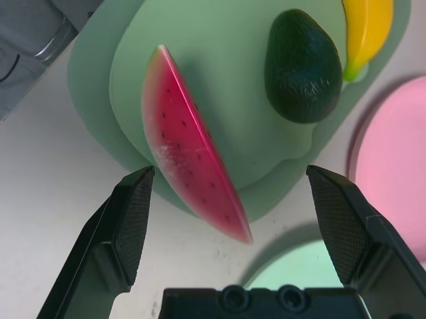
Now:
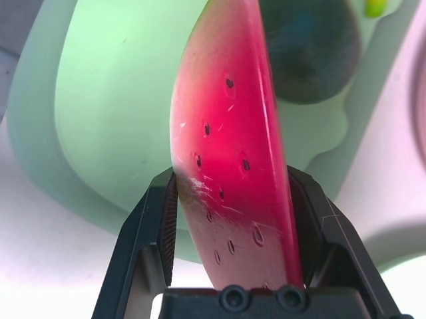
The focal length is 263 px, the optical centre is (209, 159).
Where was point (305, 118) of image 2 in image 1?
[286, 127]
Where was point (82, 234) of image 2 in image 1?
[99, 164]
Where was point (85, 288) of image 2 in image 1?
[89, 207]
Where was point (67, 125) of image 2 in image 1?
[113, 74]
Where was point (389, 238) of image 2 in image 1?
[312, 222]
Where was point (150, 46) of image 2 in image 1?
[196, 37]
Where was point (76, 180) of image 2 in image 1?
[107, 119]
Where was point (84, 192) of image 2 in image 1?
[111, 131]
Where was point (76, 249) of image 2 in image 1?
[91, 174]
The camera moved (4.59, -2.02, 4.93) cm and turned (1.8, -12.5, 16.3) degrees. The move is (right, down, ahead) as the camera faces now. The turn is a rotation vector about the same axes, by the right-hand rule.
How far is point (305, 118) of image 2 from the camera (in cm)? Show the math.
In image 1: (286, 127)
Lens distortion: small
Corrected for the turn = (286, 127) rotated by (-1.8, 12.5, -16.3) degrees = (340, 102)
Disparity in x = 340 − 305 = 35 px
Pixels from centre = 340 − 209 = 131 px
Depth = (focal length × move right − pixels from centre × move ahead) / disparity = (263 × 4.59 − 131 × 4.93) / 35 = (1207.17 − 645.83) / 35 = 561.34 / 35 = 16.0 cm
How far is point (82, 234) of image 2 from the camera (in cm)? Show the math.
In image 1: (99, 164)
Lens distortion: small
Corrected for the turn = (99, 164) rotated by (-1.8, 12.5, -16.3) degrees = (167, 193)
Disparity in x = 167 − 82 = 85 px
Pixels from centre = 167 − 209 = -42 px
Depth = (focal length × move right − pixels from centre × move ahead) / disparity = (263 × 4.59 − (-42) × 4.93) / 85 = (1207.17 − (-207.06)) / 85 = 1414.23 / 85 = 16.6 cm
